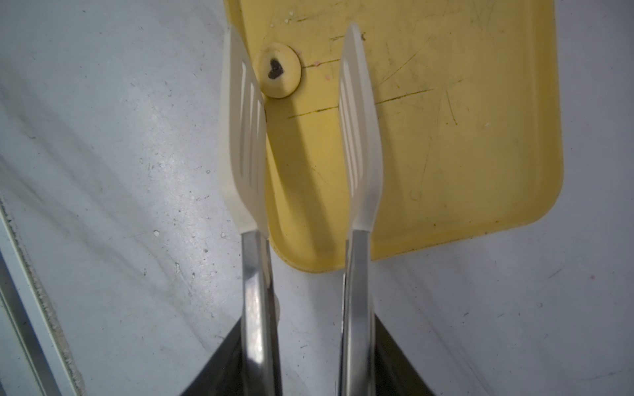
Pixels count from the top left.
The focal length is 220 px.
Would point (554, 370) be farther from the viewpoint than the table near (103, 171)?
yes
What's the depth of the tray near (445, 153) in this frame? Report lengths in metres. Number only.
0.164
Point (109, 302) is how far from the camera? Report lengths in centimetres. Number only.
14.7
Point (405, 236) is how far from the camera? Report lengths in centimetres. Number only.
16.5
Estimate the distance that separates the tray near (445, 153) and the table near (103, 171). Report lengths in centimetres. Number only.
23.4
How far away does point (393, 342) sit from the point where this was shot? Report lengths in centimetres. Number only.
7.8
